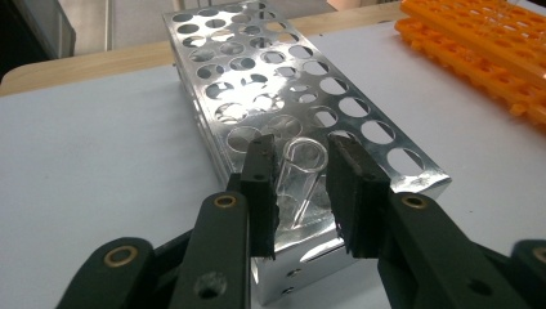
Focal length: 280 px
**Question:** Could you tell me how far apart point (502, 187) and point (428, 111) really are (inches)?
**Answer:** Just about 3.8 inches.

**Question:** Depth estimate for point (411, 112), please. Measure in inches.
**Answer:** The camera is 11.1 inches from point (411, 112).

**Question:** Range to point (428, 111) (inches)?
**Answer:** Looks like 11.2 inches.

**Question:** Please tell me the depth of point (502, 187) as seen from the camera. Measure in inches.
**Answer:** Approximately 8.8 inches.

**Question:** closer one? point (222, 19) / point (77, 206)
**Answer:** Looks like point (77, 206).

**Question:** Does point (146, 139) lie farther from the camera than point (412, 31)? Write 1 for yes and 0 for no.
**Answer:** 0

